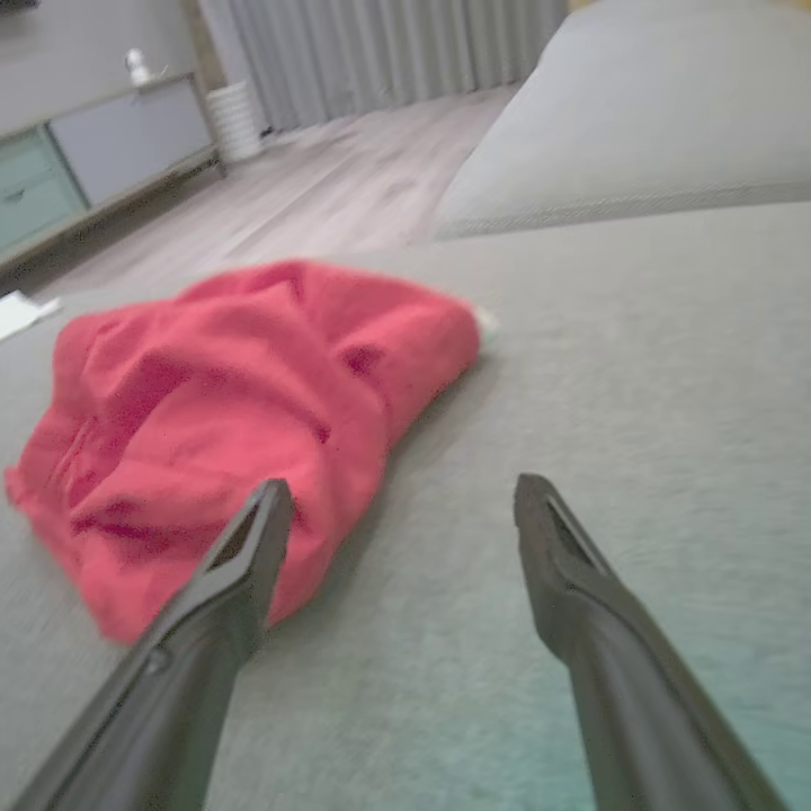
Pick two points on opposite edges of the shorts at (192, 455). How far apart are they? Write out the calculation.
Real size ≈ 13.6 cm
Opposite edges: (88, 606), (325, 264)
Size in pixels = sqrt((325 - 88)^2 + (606 - 264)^2) = 416 px
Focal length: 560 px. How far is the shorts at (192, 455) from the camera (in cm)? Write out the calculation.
Depth = focal length * real size / size in pixels = 560 * 13.6 / 416 = 18.3 cm
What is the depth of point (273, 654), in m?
0.16
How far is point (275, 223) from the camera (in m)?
1.95
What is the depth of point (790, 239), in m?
0.26
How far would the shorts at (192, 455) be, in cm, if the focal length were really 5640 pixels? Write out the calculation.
Depth = focal length * real size / size in pixels = 5640 * 13.6 / 416 = 184.4 cm
